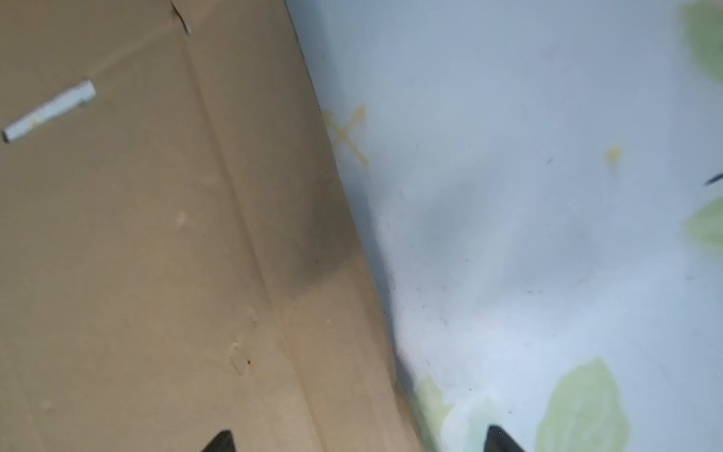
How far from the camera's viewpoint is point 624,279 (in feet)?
0.390

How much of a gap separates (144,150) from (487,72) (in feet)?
0.480

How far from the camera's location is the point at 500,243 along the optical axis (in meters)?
0.126

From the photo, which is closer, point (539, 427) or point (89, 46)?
point (539, 427)

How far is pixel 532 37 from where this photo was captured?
0.399 ft

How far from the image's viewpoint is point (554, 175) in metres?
0.122

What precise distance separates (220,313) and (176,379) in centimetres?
4.2

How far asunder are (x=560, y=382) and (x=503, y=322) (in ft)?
0.098

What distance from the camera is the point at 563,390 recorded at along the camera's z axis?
124 mm

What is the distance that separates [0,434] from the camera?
0.584ft

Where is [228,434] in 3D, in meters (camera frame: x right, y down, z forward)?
(-0.037, 0.054, 0.087)

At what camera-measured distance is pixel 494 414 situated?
12.9cm

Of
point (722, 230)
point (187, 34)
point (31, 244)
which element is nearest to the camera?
point (722, 230)

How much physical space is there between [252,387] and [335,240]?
76 mm

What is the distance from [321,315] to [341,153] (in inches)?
2.51

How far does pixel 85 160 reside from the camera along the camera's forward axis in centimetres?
15.7

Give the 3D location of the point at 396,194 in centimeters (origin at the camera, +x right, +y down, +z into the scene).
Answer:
(1.4, -1.1, 13.2)

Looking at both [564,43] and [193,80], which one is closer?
[564,43]

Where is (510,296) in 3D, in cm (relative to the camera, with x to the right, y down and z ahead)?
(5.7, 2.6, 12.6)

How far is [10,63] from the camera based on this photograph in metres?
0.161

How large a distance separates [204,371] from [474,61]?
0.553 ft

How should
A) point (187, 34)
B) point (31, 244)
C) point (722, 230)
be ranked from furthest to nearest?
point (31, 244), point (187, 34), point (722, 230)

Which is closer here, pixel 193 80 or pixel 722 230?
pixel 722 230
